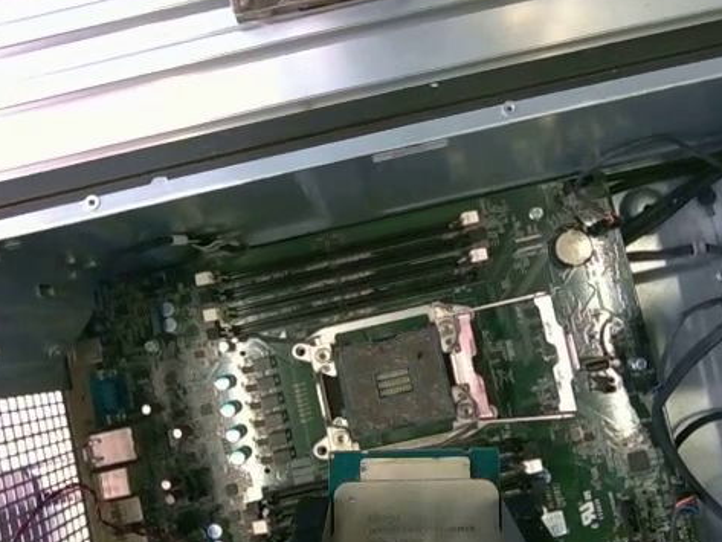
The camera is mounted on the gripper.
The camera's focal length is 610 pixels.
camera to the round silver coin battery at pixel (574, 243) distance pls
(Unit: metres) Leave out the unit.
0.332
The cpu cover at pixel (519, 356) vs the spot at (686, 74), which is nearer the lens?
spot at (686, 74)
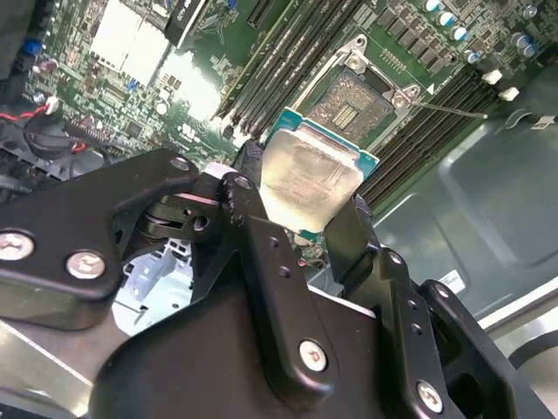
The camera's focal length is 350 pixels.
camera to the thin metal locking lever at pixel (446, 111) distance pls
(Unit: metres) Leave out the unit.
0.267
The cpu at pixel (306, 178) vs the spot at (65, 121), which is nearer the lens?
cpu at pixel (306, 178)
